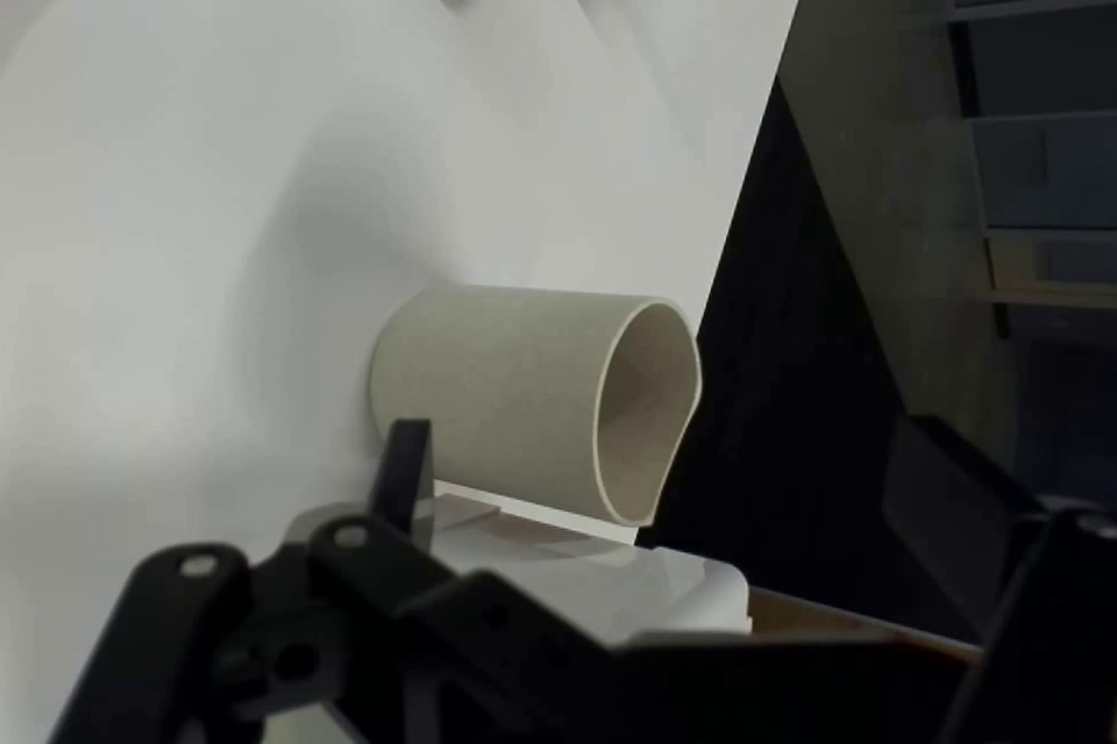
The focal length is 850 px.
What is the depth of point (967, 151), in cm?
481.6
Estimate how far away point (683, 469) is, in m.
2.276
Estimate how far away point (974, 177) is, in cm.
491.8
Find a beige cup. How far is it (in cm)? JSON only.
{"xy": [549, 376], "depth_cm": 27.1}
